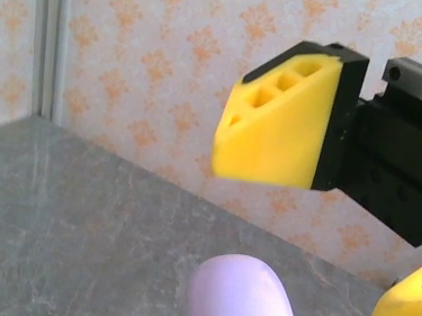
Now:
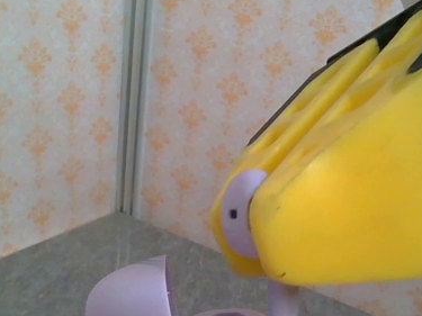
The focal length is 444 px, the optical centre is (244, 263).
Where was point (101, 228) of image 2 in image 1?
[16, 134]
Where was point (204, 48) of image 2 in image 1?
out of view
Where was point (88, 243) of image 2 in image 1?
[0, 151]
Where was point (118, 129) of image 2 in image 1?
[35, 15]
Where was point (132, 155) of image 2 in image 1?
[52, 49]
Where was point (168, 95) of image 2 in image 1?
out of view
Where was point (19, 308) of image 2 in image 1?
out of view
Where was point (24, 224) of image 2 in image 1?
out of view
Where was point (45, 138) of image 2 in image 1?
out of view
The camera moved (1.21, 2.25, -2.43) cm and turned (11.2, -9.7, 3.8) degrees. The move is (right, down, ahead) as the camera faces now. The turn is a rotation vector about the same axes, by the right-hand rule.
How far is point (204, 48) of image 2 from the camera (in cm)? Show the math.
Match in image 1: out of view, so can't triangulate
Depth by eye ~ 75.8 cm
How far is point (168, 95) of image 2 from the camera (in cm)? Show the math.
Match in image 1: out of view, so can't triangulate
Depth by eye ~ 82.0 cm
